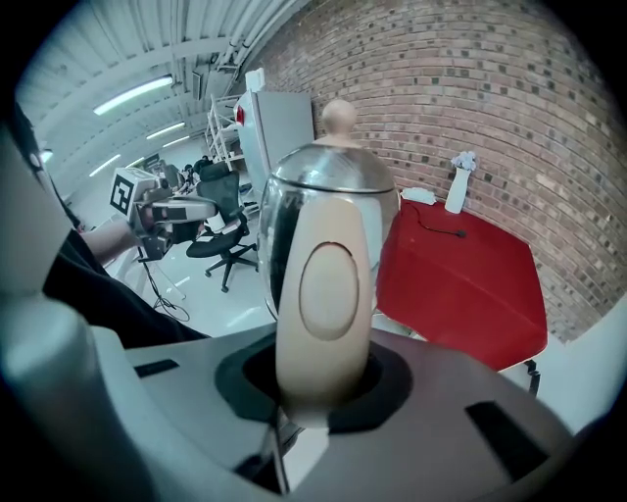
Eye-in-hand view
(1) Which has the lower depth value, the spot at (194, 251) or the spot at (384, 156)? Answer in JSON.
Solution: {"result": "spot at (384, 156)"}
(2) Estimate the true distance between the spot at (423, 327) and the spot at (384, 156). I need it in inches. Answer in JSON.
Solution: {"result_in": 43}
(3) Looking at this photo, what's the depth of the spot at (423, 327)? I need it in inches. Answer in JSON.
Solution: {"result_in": 21}
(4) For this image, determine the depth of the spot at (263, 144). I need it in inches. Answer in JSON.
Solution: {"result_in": 39}
